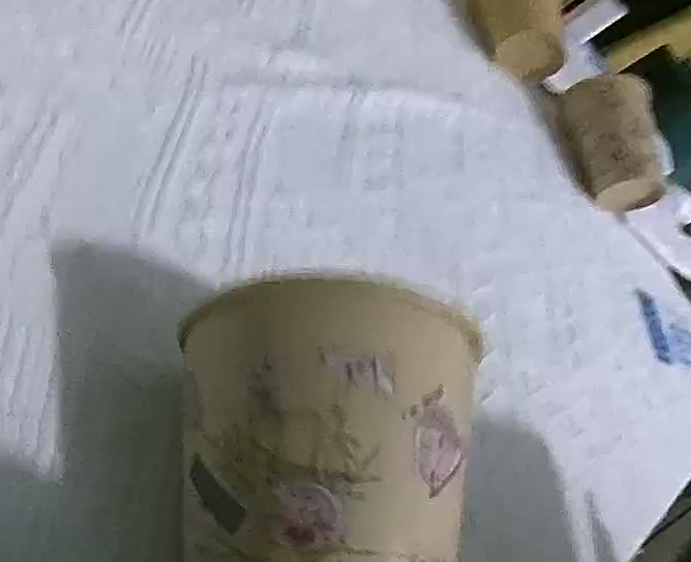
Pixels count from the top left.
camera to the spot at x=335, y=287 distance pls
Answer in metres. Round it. 0.12
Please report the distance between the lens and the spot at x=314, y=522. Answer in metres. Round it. 0.11
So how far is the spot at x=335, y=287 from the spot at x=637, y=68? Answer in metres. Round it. 0.57
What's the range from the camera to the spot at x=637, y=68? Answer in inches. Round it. 22
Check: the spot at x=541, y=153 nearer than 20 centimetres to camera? no
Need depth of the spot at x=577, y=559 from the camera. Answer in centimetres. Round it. 24
